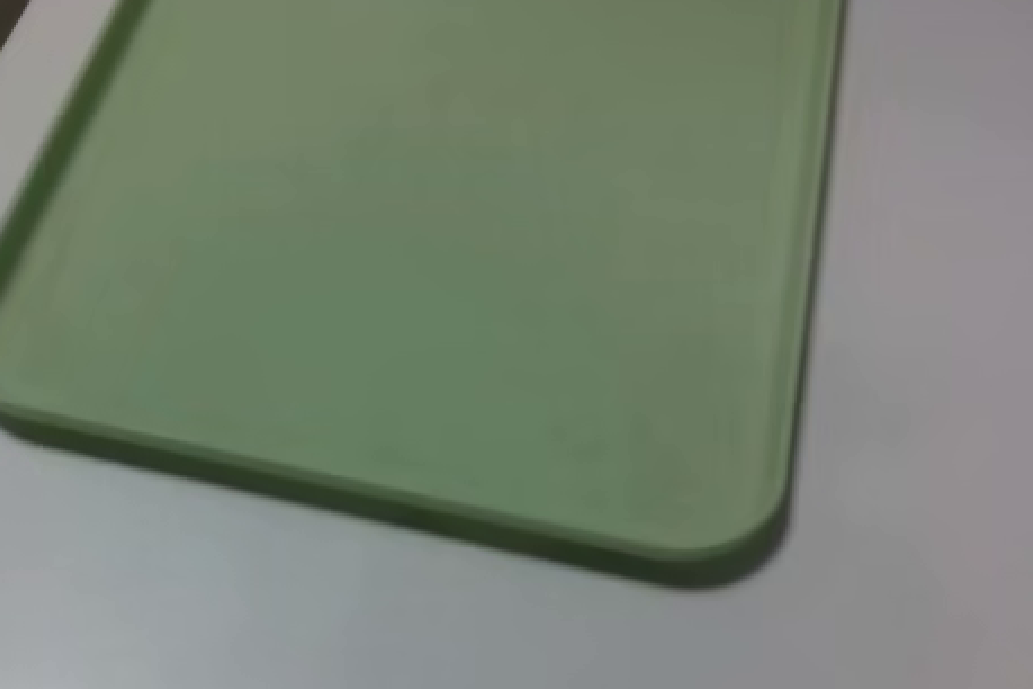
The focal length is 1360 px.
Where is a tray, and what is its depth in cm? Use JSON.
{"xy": [437, 251], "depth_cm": 47.6}
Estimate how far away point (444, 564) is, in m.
0.411
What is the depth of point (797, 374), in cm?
44.0
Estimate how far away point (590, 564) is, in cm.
41.1
